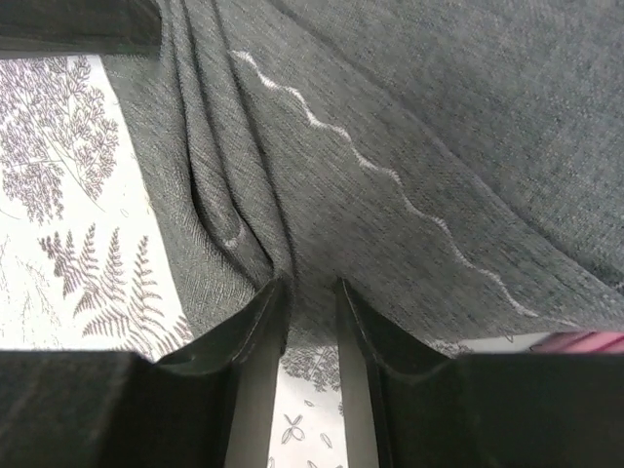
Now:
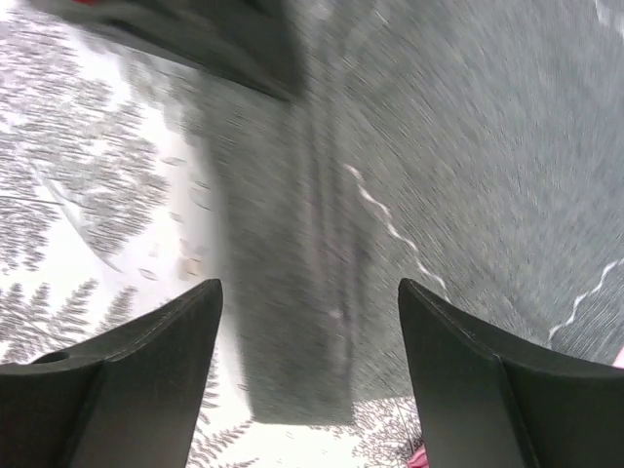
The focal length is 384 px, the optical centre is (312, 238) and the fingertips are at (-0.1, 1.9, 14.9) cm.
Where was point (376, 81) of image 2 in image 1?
out of view
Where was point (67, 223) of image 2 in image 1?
[70, 176]
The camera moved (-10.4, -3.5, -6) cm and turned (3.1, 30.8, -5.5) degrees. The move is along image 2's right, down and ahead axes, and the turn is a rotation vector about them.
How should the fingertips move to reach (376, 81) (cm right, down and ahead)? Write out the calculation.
Same point in image 1: out of view, so can't triangulate
Depth ≈ 17.4 cm
Right of the camera = (x − centre x) × depth ÷ focal length = (376 − 312) × 17.4 ÷ 384 = 2.9 cm
Down from the camera = (y − centre y) × depth ÷ focal length = (81 − 238) × 17.4 ÷ 384 = -7.1 cm
Offset = (right, down, depth) − fingertips = (2.9, -7.1, 17.4) − (-0.1, 1.9, 14.9) = (3.0, -9.0, 2.5) cm
Between the fingers? no
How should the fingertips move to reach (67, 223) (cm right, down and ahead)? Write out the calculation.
Same point in image 1: (70, 176)
Lens distortion: small
Without the rotation = (70, 176) rotated by (-3.1, -30.8, 5.5) degrees = (-414, 98)
Disparity in x = -414 − 67 = -481 px
Pixels from centre = -414 − 312 = -726 px
Depth = (focal length × move right − pixels from centre × move ahead) ÷ disparity = (384 × (-10.4) − (-726) × (-6)) ÷ (-481) = (-3993.6 − 4356) ÷ (-481) = -8349.6 ÷ (-481) = 17.4 cm
Right of the camera = (x − centre x) × depth ÷ focal length = (67 − 312) × 17.4 ÷ 384 = -11.1 cm
Down from the camera = (y − centre y) × depth ÷ focal length = (223 − 238) × 17.4 ÷ 384 = -0.7 cm
Offset = (right, down, depth) − fingertips = (-11.1, -0.7, 17.4) − (-0.1, 1.9, 14.9) = (-11.0, -2.6, 2.5) cm
Between the fingers? no
